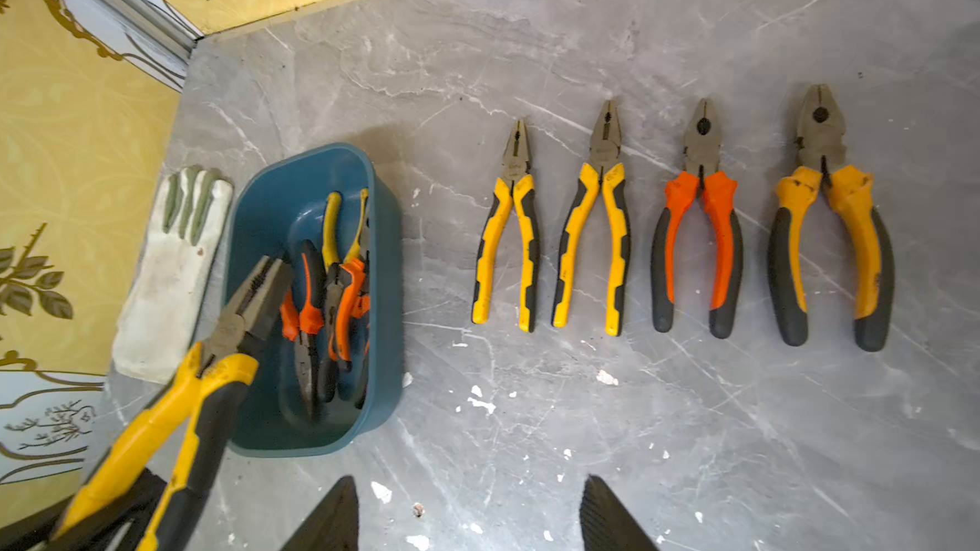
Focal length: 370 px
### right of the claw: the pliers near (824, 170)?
Yes.

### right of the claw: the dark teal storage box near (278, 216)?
No.

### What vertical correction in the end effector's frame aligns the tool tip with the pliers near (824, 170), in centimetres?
4.1 cm up.

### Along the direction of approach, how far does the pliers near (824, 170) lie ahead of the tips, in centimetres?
18.9 cm.

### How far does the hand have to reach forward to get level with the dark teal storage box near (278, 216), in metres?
0.308 m.

